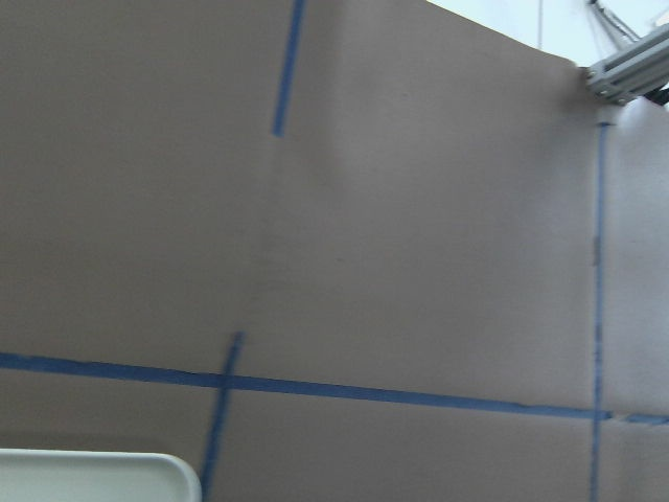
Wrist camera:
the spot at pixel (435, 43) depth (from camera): 50.0cm
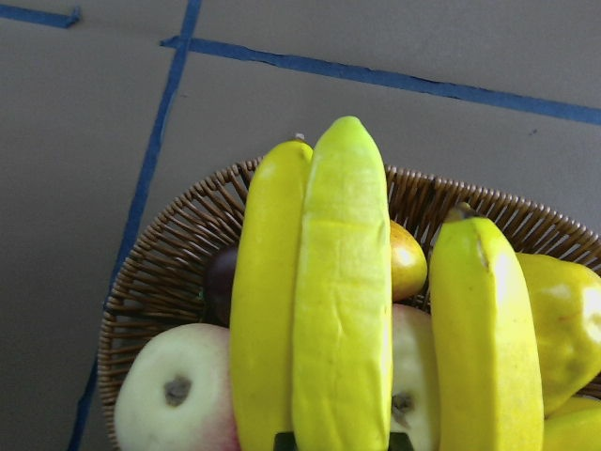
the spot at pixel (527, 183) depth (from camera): 27.3cm
